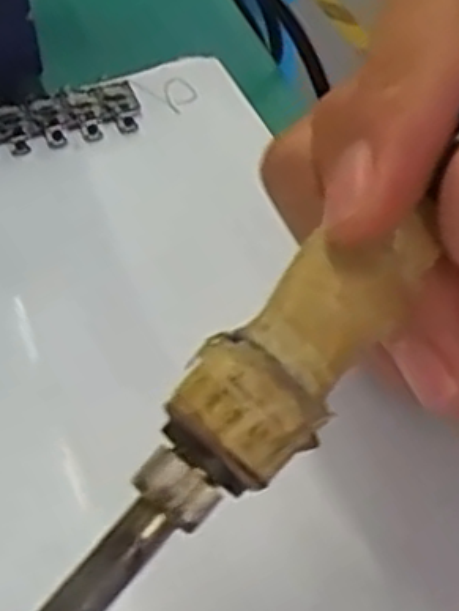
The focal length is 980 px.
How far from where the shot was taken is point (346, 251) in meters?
0.152

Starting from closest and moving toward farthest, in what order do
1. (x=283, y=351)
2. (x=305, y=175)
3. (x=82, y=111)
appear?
(x=283, y=351) < (x=305, y=175) < (x=82, y=111)

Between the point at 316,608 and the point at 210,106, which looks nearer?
the point at 316,608

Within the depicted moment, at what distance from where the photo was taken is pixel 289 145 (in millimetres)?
191

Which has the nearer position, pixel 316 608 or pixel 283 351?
pixel 283 351

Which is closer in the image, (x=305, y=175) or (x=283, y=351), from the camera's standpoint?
(x=283, y=351)

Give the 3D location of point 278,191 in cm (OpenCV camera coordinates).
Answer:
(1.0, -2.2, 19.3)

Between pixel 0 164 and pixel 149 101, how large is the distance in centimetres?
5.0

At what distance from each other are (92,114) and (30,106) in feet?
0.062

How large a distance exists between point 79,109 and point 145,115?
2.0 cm

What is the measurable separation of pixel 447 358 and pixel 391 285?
0.91 inches

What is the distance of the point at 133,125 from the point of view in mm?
296

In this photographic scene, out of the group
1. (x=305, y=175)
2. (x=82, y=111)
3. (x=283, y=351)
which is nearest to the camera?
(x=283, y=351)

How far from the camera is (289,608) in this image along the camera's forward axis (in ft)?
0.647

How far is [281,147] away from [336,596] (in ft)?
0.299

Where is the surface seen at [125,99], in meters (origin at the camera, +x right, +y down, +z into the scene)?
(-0.032, -0.063, 0.300)

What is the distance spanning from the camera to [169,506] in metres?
0.148

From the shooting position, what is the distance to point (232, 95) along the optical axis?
307 millimetres

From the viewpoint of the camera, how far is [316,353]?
0.496ft

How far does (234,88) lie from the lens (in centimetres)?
31.0

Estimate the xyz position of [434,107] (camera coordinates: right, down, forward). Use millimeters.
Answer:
(31, -30, 151)

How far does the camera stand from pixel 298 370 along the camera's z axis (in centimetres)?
14.9

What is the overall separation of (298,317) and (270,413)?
0.016 meters
